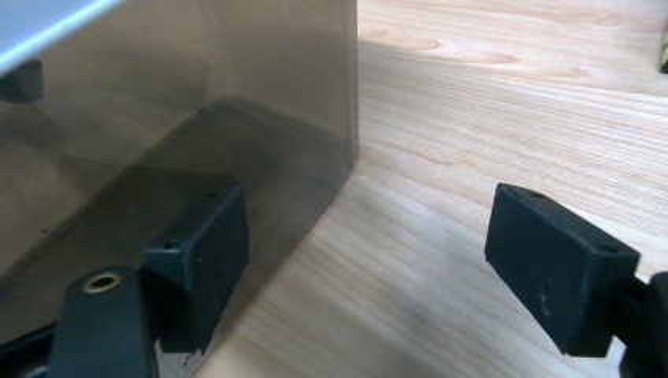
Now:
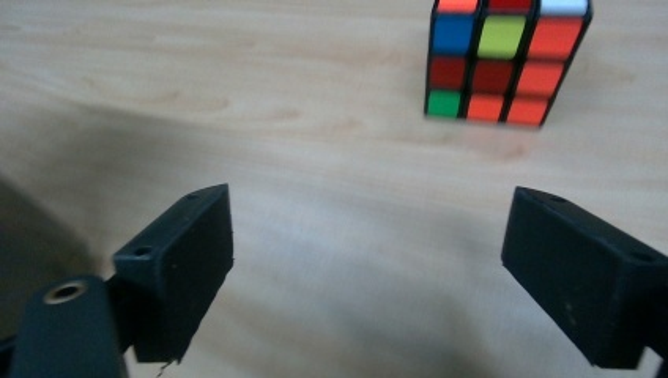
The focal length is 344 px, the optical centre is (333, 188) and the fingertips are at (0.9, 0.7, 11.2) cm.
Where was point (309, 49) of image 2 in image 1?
[513, 6]
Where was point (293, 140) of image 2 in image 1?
[517, 82]
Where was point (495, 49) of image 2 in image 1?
out of view
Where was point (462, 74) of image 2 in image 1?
out of view
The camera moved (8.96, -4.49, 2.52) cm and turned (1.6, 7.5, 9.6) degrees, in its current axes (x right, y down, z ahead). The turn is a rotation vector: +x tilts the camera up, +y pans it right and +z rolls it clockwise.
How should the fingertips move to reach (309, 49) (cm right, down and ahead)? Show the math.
In image 1: (513, 6)
Lens distortion: small
With the camera's turn undone = (513, 6) rotated by (-1.6, -7.5, -9.6) degrees = (428, 5)
Disparity in x = 428 - 309 = 119 px
Pixels from centre = 428 - 333 = 95 px
Depth = (focal length * move right - pixels from centre * move ahead) / disparity = (344 * 8.96 - 95 * 2.52) / 119 = (3082.24 - 239.4) / 119 = 2842.84 / 119 = 23.9 cm
Right of the camera = (x - centre x) * depth / focal length = (309 - 333) * 23.9 / 344 = -1.7 cm
Down from the camera = (y - centre y) * depth / focal length = (49 - 188) * 23.9 / 344 = -9.7 cm
Offset = (right, down, depth) - fingertips = (-1.7, -9.7, 23.9) - (0.9, 0.7, 11.2) = (-2.6, -10.4, 12.7) cm
Between the fingers? no
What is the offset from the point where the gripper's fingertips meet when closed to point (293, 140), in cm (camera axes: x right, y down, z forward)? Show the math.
In image 1: (517, 82)
Lens distortion: small
With the camera's turn undone = (517, 82) rotated by (-1.6, -7.5, -9.6) degrees = (444, 74)
Disparity in x = 444 - 293 = 151 px
Pixels from centre = 444 - 333 = 111 px
Depth = (focal length * move right - pixels from centre * move ahead) / disparity = (344 * 8.96 - 111 * 2.52) / 151 = (3082.24 - 279.72) / 151 = 2802.52 / 151 = 18.6 cm
Right of the camera = (x - centre x) * depth / focal length = (293 - 333) * 18.6 / 344 = -2.2 cm
Down from the camera = (y - centre y) * depth / focal length = (140 - 188) * 18.6 / 344 = -2.6 cm
Offset = (right, down, depth) - fingertips = (-2.2, -2.6, 18.6) - (0.9, 0.7, 11.2) = (-3.1, -3.3, 7.4) cm
Between the fingers? no
